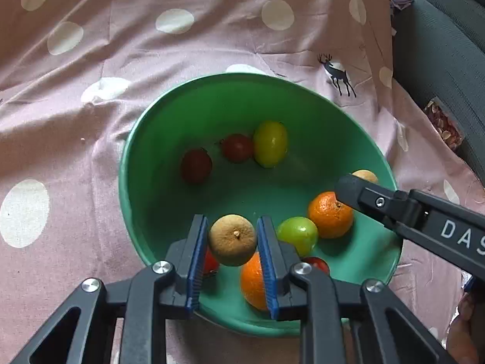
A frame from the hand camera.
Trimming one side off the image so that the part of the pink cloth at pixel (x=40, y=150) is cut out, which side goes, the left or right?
Left
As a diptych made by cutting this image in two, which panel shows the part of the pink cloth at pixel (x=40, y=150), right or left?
Left
